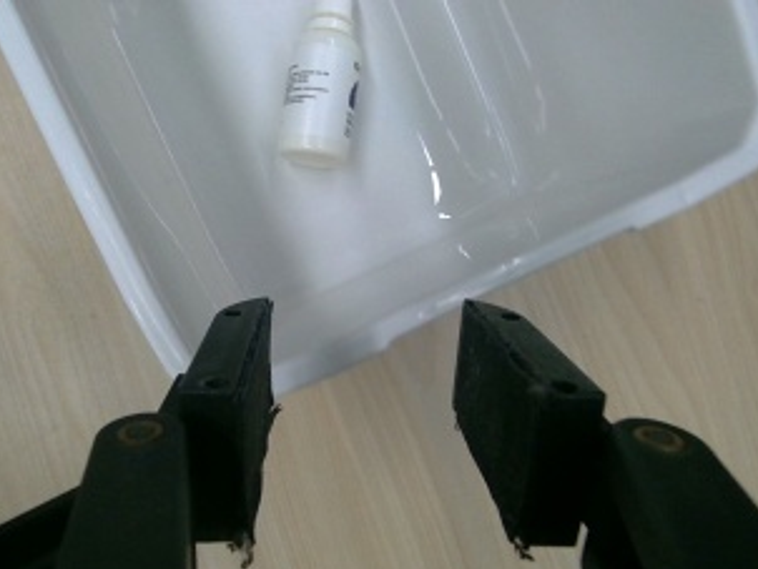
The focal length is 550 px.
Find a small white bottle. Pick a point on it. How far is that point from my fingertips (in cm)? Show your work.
Where the fingertips would meet: at (353, 332), depth: about 11.2 cm
Small white bottle: at (325, 68), depth: about 22.8 cm
Ahead = object depth - fingertip depth = 22.8 - 11.2 = 11.6 cm
Right of the fingertips: about -0.3 cm
Down from the fingertips: about -10.3 cm
Total distance = sqrt(ahead^2 + right^2 + down^2) = sqrt(11.6^2 + (-0.3)^2 + (-10.3)^2) = 15.5 cm
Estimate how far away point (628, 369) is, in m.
0.283
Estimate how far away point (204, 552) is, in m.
0.270
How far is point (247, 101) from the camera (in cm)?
25.5
